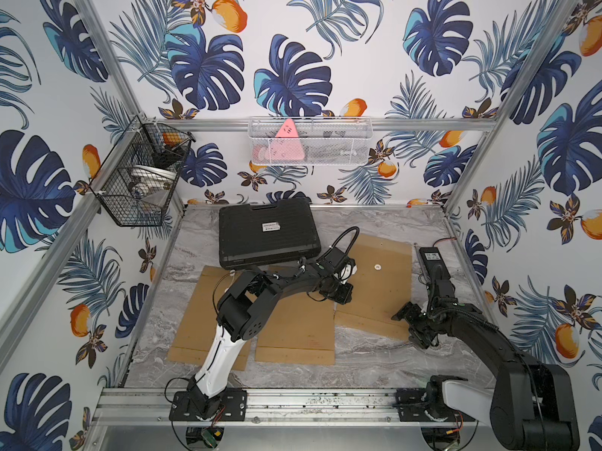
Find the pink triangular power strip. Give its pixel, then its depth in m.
(286, 145), 0.931 m
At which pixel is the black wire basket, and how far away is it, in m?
(133, 184), 0.853 m
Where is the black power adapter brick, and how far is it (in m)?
(433, 257), 1.044 m
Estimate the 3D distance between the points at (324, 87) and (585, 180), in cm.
70.9
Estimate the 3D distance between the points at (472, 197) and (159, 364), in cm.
125.8
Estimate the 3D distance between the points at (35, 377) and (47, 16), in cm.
77.9
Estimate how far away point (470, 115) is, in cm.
95.1
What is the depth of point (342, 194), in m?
1.234
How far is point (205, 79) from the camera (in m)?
0.852
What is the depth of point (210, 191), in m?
1.234
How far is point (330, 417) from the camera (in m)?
0.752
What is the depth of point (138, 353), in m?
0.858
